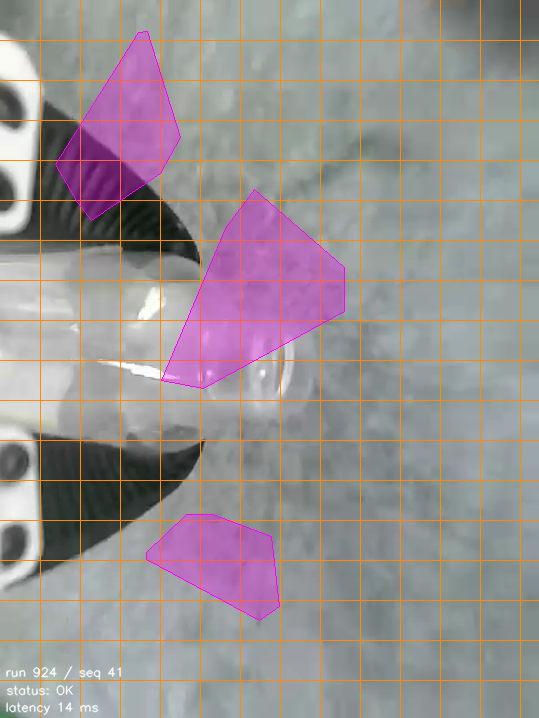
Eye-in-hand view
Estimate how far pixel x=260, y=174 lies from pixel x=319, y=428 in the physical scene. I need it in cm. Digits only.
8.7
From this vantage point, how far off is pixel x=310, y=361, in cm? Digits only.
16.5
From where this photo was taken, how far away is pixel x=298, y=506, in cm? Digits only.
17.0
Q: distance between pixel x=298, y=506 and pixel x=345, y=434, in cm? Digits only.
3.0
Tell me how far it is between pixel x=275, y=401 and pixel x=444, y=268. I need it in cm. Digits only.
6.6
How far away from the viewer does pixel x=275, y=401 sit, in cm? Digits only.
16.5
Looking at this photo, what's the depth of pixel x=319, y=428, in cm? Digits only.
16.6
